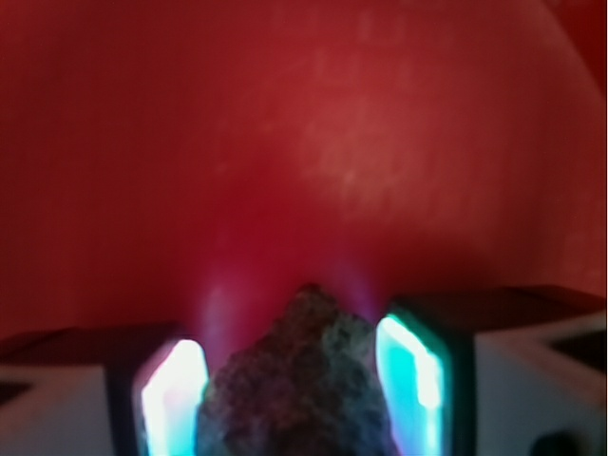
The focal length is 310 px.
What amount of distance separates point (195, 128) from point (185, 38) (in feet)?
0.067

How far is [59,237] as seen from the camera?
0.076 meters

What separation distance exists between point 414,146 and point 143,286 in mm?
75

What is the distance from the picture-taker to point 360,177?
0.074 meters

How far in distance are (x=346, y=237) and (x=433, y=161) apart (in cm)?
2.7

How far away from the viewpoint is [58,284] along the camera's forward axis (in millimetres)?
78

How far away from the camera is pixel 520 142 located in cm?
7.3

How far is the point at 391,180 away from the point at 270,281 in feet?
0.126

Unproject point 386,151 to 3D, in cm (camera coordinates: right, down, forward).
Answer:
(2.3, -1.9, 7.3)

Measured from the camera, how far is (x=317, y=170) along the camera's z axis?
0.074 metres

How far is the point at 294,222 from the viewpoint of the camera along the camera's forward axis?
0.076m

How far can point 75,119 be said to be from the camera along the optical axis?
7.2cm

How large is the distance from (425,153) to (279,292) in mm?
49

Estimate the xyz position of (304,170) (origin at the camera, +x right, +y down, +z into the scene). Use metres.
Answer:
(0.004, -0.015, 0.074)

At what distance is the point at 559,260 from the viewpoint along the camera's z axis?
0.077 metres

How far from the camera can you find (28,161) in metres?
0.073

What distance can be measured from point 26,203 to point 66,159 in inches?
0.65

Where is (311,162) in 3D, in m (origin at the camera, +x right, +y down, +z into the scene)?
(0.005, -0.016, 0.074)
